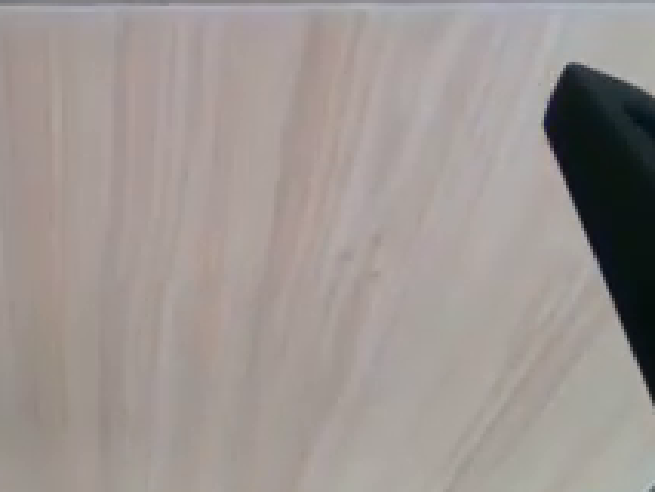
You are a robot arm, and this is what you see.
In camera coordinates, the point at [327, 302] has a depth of 59.0 cm.
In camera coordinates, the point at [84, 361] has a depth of 59.2 cm.
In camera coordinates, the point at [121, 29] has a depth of 37.7 cm.
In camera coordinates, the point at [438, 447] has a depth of 77.6 cm.
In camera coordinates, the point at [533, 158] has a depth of 50.4 cm.
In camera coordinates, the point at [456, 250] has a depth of 56.5 cm.
